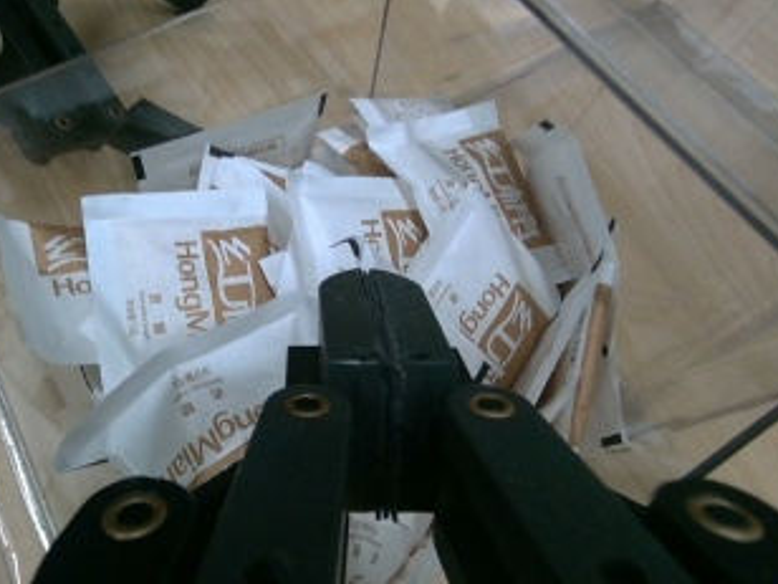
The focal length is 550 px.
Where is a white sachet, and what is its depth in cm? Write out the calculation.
Pixel: (175, 256)
Edges: (93, 294), (265, 279)
Size in the image = √((265 - 93)² + (294 - 279)²) = 173 px
Physical size ≈ 4.4 cm
Depth = focal length × physical size / size in the image = 550 × 4.4 / 173 = 14.0 cm
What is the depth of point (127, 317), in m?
0.14
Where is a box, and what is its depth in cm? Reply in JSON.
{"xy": [751, 72], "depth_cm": 26.9}
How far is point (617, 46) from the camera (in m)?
0.13
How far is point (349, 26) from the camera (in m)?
0.24
